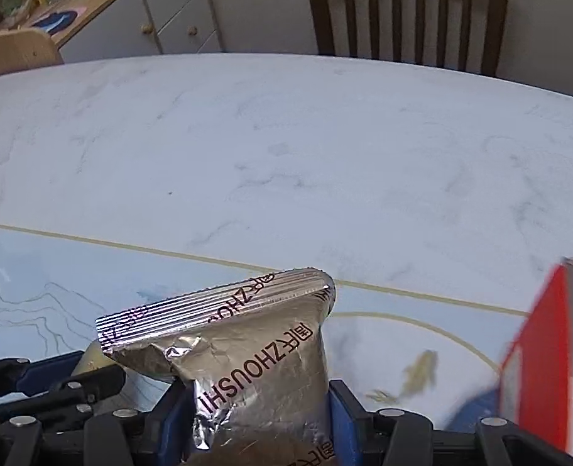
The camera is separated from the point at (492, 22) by 0.883 m.
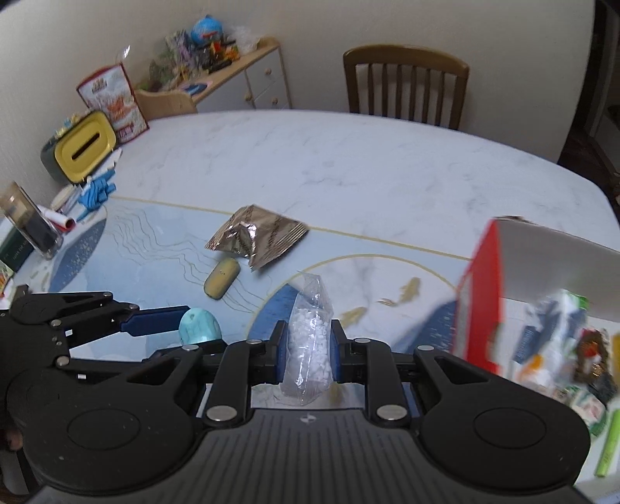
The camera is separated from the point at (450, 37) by 0.725 m.
